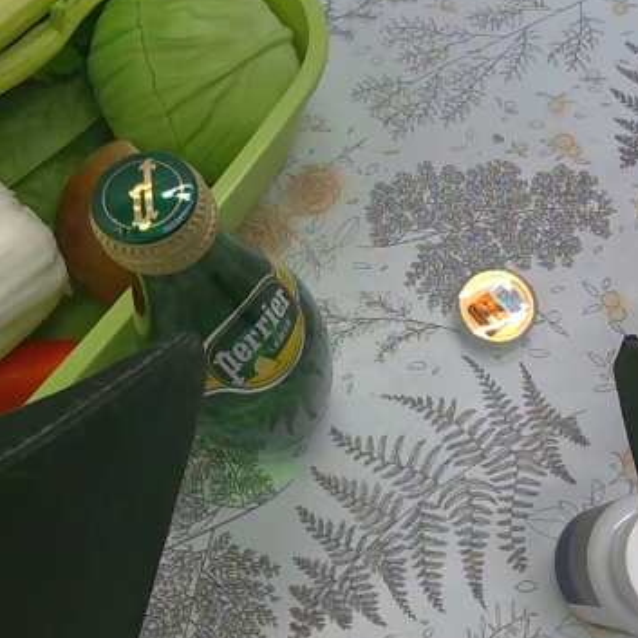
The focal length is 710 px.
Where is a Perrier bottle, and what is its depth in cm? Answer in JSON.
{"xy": [208, 284], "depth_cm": 19.2}
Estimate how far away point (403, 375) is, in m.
0.341
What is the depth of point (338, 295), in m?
0.356
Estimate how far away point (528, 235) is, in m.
0.373
